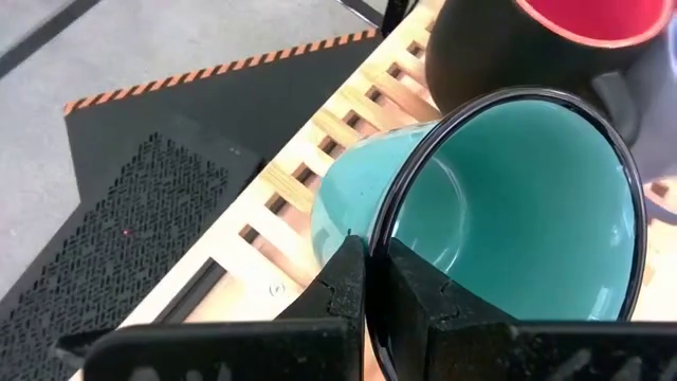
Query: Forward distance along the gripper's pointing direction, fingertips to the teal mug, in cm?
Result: 3.7 cm.
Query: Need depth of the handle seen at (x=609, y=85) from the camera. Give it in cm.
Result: 15.2 cm.
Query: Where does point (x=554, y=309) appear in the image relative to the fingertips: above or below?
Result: Below.
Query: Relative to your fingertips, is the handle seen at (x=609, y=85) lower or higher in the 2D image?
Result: Higher.
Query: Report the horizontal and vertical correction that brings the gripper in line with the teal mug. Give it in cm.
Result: Right by 5.5 cm, up by 1.1 cm.
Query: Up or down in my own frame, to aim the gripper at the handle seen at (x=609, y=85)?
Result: Up.
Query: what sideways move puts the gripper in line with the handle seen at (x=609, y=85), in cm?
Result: Right by 11.0 cm.
